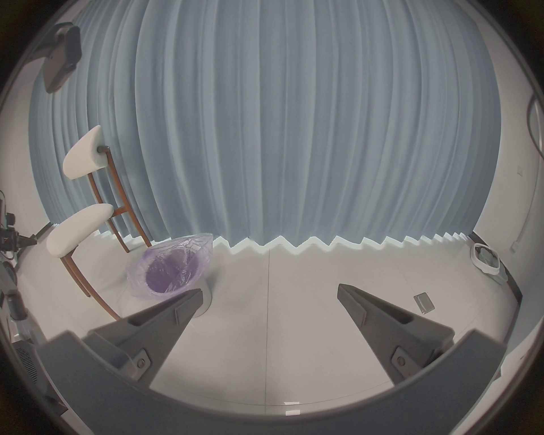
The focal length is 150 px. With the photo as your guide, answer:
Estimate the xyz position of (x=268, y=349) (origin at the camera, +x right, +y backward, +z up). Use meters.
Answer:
(-0.012, -0.408, -0.463)

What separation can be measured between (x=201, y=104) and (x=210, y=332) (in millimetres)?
972

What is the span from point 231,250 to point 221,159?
52.5 cm

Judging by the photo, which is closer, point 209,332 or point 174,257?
point 209,332

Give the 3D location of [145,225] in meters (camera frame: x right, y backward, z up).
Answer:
(-0.847, -0.801, -0.056)

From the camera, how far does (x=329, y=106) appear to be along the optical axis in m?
0.479

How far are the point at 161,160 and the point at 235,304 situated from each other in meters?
0.789

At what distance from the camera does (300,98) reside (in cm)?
48.3

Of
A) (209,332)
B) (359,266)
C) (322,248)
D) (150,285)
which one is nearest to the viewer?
(150,285)

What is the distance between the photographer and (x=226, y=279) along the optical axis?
684 mm

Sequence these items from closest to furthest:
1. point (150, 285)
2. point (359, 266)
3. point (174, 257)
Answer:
point (150, 285), point (174, 257), point (359, 266)

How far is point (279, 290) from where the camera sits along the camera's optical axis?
0.623 meters

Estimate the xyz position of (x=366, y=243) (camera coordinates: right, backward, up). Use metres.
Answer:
(0.607, -0.828, -0.164)

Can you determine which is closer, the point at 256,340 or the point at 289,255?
the point at 256,340

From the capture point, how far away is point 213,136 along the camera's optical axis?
0.554 m

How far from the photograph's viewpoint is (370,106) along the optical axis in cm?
45.3

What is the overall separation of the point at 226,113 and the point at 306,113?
0.327 metres

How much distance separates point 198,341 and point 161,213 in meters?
0.675

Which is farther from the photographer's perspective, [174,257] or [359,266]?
[359,266]

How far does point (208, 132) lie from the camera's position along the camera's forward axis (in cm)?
57.7

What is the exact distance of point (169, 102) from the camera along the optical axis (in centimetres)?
47.0

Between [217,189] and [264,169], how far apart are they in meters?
0.279

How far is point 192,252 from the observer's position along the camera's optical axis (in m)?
0.539
